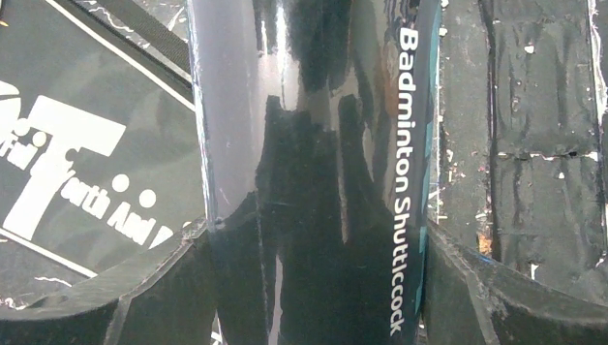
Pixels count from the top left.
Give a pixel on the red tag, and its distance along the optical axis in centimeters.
no red tag in view

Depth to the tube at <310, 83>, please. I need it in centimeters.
9.0

